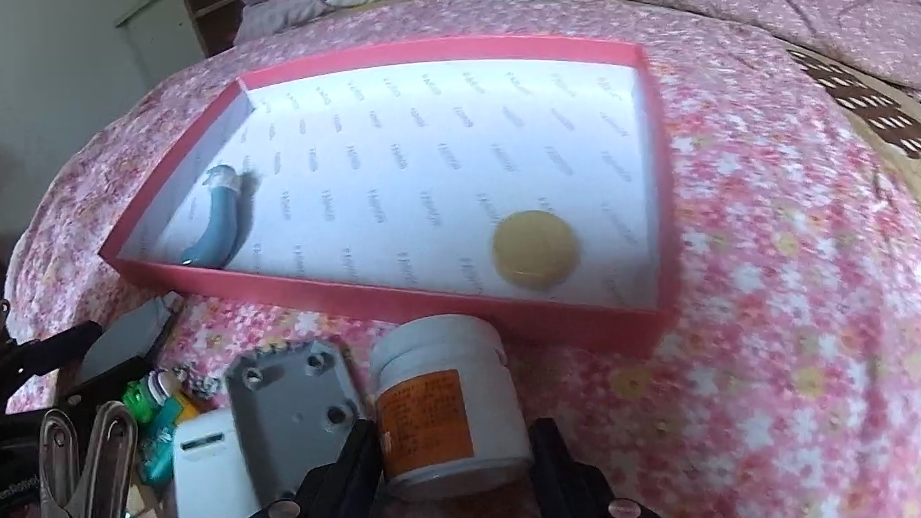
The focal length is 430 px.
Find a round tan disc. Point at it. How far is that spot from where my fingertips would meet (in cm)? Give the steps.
Where the fingertips would meet: pixel (460, 438), depth ≈ 12.9 cm
Round tan disc: pixel (535, 247), depth ≈ 15.2 cm
Ahead = object depth - fingertip depth = 15.2 - 12.9 = 2.3 cm
Right of the fingertips ≈ 2.7 cm
Down from the fingertips ≈ -6.3 cm
Distance = √(ahead² + right² + down²) = √(2.3² + 2.7² + (-6.3)²) = 7.2 cm
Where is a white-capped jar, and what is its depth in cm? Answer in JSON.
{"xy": [447, 400], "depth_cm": 10.4}
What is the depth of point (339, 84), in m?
0.250
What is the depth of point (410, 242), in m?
0.177
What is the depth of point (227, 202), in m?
0.196
